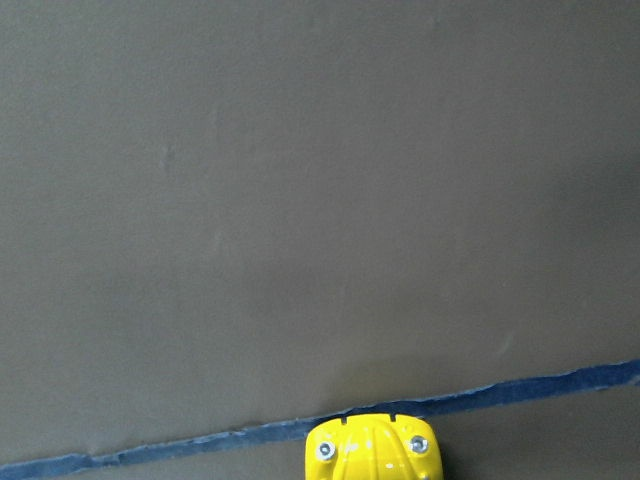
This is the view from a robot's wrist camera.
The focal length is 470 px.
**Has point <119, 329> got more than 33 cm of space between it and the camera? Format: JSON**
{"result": false}

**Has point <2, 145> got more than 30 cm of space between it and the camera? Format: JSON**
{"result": false}

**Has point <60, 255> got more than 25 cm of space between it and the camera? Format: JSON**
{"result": false}

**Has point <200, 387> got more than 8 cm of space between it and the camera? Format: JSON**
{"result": true}

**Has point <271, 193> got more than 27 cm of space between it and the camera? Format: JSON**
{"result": false}

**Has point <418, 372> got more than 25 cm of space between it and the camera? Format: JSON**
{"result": false}

